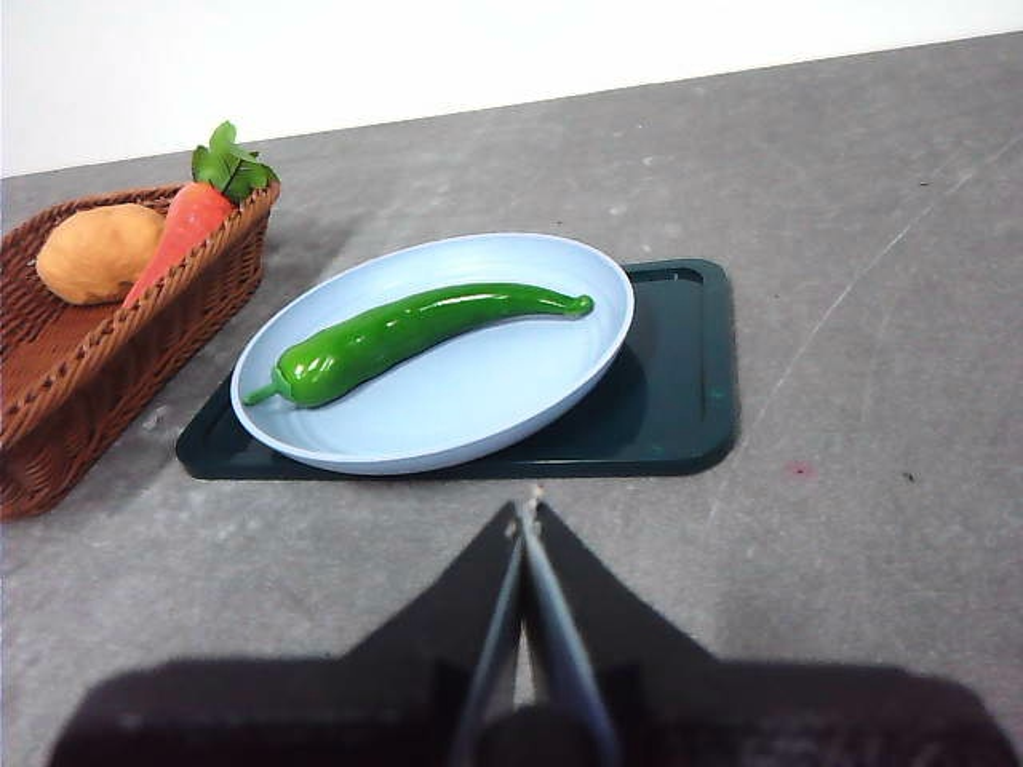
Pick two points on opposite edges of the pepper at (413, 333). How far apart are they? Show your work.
Real size ≈ 14.4 cm
Edges: (270, 382), (544, 289)
Size in the image = √((544 − 270)² + (382 − 289)²) = 289 px
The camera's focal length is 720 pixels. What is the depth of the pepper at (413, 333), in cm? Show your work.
Depth = focal length × real size / size in the image = 720 × 14.4 / 289 = 35.9 cm
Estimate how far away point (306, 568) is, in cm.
28.4
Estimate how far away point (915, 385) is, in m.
0.299
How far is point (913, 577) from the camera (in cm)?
23.1
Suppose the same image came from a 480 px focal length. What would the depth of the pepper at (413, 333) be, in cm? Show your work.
Depth = focal length × real size / size in the image = 480 × 14.4 / 289 = 23.9 cm
